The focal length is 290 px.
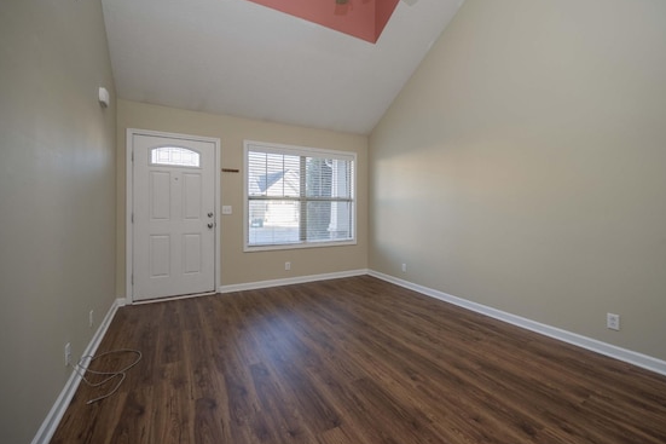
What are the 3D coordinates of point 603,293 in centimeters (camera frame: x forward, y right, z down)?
(224, 221, 58)

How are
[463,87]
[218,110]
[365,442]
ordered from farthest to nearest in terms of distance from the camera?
[218,110] > [463,87] > [365,442]

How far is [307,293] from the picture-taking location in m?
4.11

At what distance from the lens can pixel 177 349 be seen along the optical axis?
8.48ft

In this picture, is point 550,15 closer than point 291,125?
Yes

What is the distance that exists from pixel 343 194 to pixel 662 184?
3.85 metres

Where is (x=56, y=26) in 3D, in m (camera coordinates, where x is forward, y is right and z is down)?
(1.65, -1.48, -1.06)

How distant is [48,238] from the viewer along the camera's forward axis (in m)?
1.62

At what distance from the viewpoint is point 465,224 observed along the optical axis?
3351 mm

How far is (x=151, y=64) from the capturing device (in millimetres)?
3278

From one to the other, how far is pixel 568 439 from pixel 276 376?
5.68 ft

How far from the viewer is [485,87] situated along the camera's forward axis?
3.06 meters

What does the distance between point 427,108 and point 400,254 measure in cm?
213

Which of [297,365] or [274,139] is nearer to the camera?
[297,365]

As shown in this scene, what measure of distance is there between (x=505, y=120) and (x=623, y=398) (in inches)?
96.2

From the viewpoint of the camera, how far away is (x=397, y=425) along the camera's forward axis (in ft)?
5.26

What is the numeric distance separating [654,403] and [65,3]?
4263 millimetres

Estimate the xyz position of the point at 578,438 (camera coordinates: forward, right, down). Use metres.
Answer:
(1.45, 1.26, 1.11)

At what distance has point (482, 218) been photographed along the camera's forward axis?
316 centimetres

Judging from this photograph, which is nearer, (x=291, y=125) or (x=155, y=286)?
(x=155, y=286)

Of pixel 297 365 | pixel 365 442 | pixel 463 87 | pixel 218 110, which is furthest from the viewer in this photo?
pixel 218 110

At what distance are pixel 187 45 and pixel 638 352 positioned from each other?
4918mm

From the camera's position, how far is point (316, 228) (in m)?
4.87
